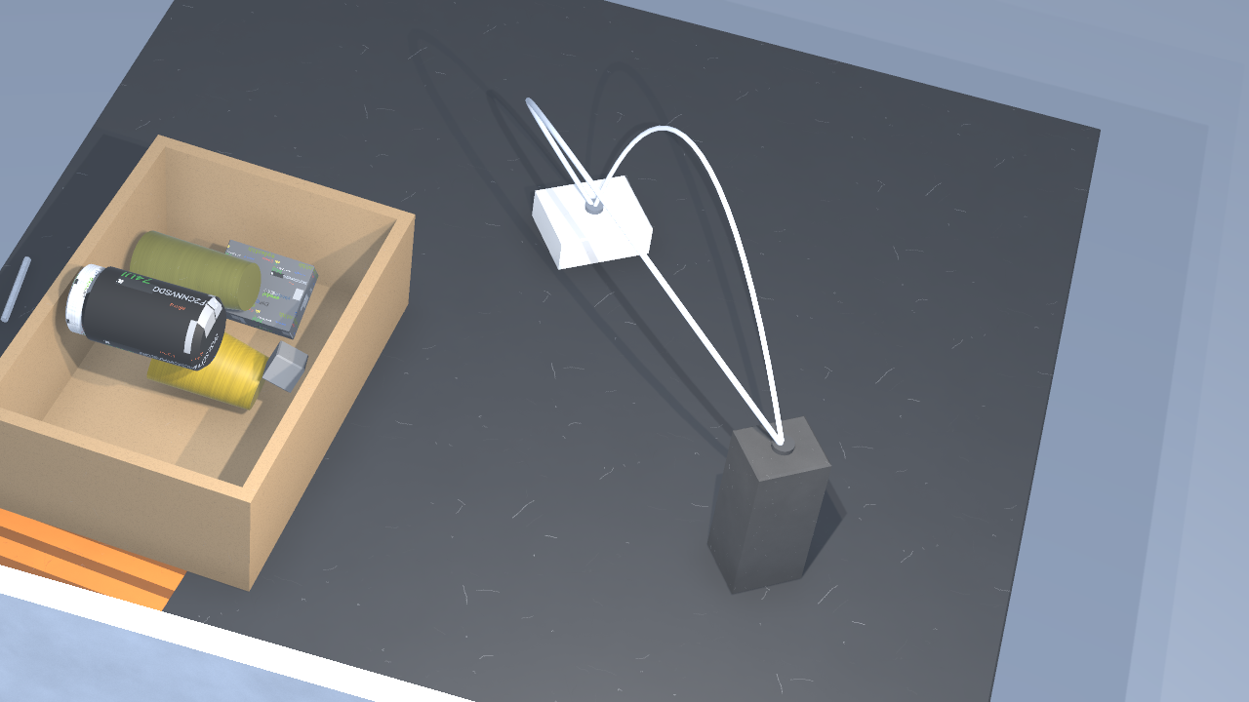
**Question:** What's the distance from my viewpoint to the block at <285, 367>, in feet? Just the number.
**Answer:** 7.3

**Question:** Camera distance of the surface at <335, 322>, in feet? Just the number.
**Answer:** 7.8

**Question:** Estimate the distance from the camera to the cup at <197, 269>. [feet] Just the number.
**Answer:** 7.6

**Question:** What's the depth to the box at <275, 291>, in feet? Just the number.
**Answer:** 7.7

